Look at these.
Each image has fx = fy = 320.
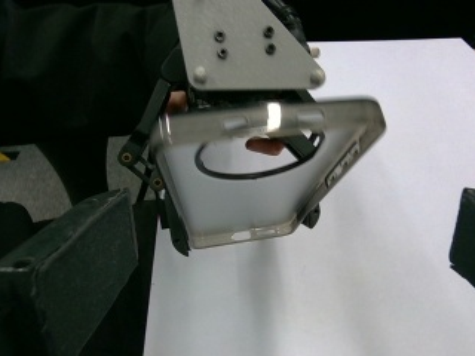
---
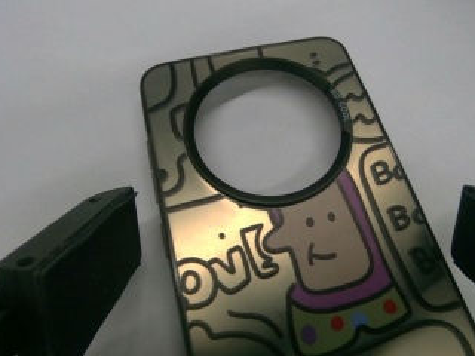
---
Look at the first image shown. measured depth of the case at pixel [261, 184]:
156 mm
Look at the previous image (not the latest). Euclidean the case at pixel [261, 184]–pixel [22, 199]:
1292 mm
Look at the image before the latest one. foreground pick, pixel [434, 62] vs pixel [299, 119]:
pixel [299, 119]
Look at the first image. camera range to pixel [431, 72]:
479 mm
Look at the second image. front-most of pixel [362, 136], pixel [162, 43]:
pixel [362, 136]
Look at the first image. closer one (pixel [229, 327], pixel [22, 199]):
pixel [229, 327]
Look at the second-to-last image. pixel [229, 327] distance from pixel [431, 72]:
477 mm
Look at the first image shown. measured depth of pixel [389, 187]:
332 mm
